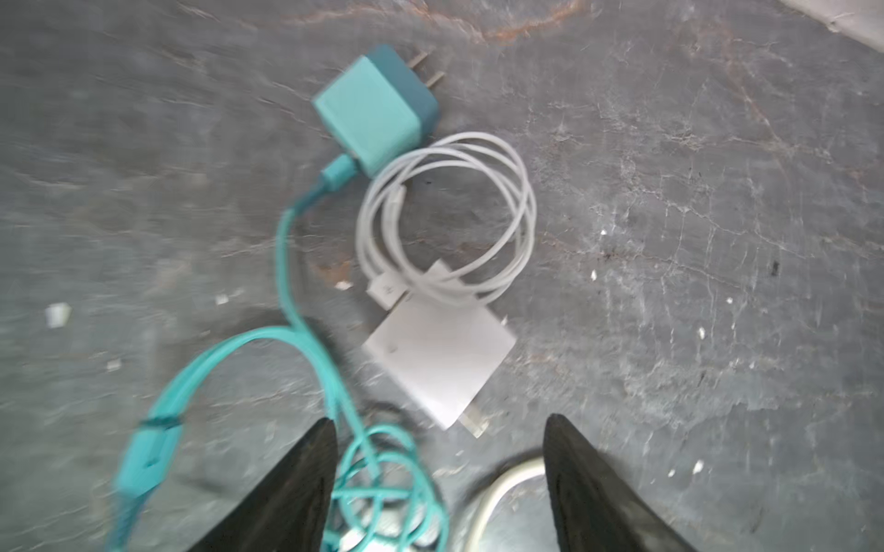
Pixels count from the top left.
the white blocky adapter @ (440, 358) depth along approach from the fingertips: 4.1 cm
